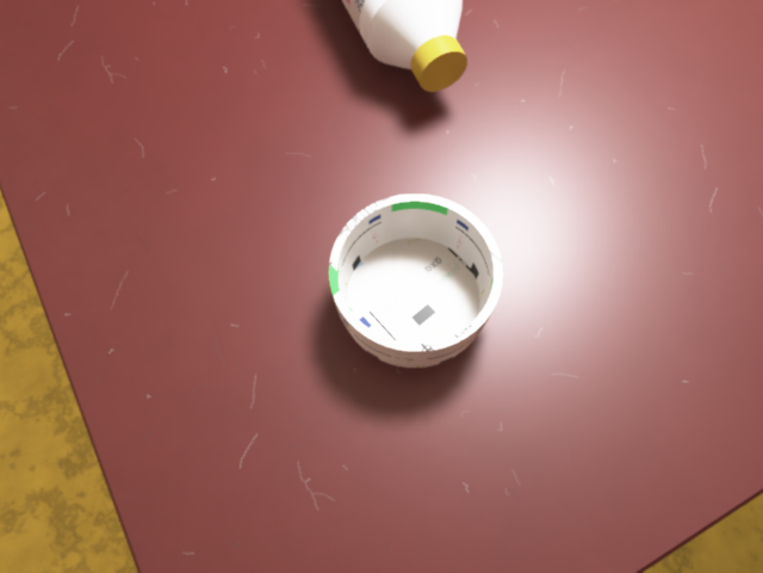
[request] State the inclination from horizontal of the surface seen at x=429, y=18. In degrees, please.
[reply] 35 degrees
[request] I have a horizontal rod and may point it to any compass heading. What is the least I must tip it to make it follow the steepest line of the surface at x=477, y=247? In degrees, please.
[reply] 87 degrees
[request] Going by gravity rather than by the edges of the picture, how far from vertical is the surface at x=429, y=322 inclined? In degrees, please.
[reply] 90 degrees
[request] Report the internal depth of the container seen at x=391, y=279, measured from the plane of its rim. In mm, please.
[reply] 35 millimetres
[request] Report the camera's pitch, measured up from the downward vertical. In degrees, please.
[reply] 24 degrees
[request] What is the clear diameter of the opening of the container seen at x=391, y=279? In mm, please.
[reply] 76 millimetres
